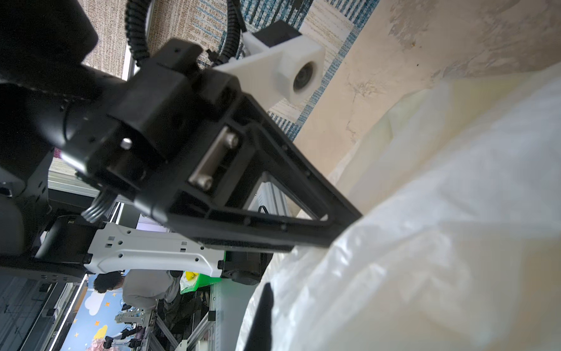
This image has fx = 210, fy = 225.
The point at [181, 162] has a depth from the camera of 8.5 centimetres.
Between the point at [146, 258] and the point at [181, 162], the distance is 32.7 centimetres.
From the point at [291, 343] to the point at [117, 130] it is 8.5 centimetres.
